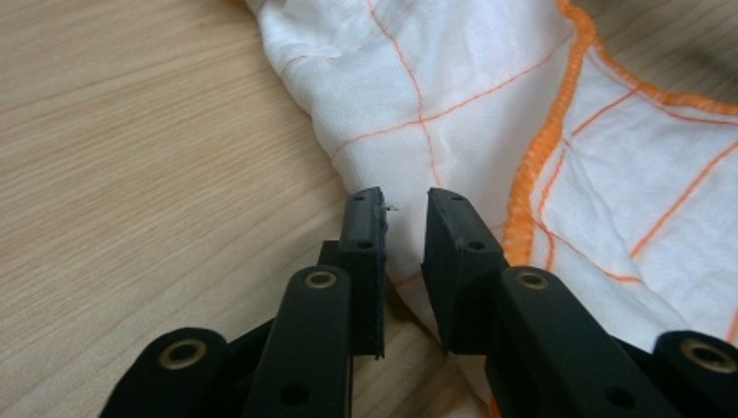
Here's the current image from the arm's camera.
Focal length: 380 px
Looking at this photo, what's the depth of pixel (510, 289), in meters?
~0.068 m

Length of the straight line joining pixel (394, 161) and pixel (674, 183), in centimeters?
~11.8 cm

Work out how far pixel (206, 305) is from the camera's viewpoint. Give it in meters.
~0.109 m

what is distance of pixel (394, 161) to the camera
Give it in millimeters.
~117 mm

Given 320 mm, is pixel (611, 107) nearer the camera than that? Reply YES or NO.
YES

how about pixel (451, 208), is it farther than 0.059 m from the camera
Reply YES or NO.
YES

